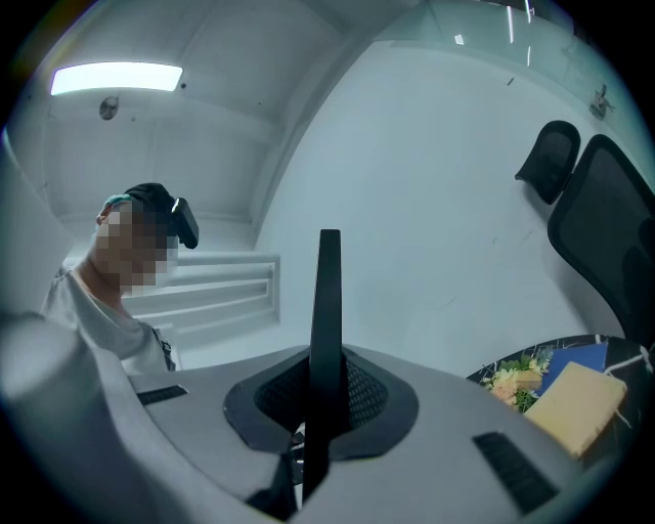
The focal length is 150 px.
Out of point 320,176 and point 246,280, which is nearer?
point 320,176

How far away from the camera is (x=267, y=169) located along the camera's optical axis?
1677 millimetres

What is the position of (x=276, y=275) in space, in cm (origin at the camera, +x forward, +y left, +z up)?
(136.5, 47.4, -10.2)

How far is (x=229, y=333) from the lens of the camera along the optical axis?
115.6 cm

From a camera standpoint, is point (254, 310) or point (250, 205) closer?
point (254, 310)

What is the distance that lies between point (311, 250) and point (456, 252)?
0.82 meters

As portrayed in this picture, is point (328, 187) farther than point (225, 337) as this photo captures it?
No

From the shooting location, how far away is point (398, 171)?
628 millimetres

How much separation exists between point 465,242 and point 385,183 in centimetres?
44.3

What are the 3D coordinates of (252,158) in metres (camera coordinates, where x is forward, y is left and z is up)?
(1.603, 0.964, 1.343)

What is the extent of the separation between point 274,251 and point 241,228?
99.3 cm

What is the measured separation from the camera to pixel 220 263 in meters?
1.00

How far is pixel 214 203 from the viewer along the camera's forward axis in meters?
1.68

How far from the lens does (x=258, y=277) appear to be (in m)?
1.38

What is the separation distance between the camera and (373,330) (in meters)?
0.76

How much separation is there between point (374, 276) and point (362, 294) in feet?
0.38

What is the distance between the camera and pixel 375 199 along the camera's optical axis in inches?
28.34
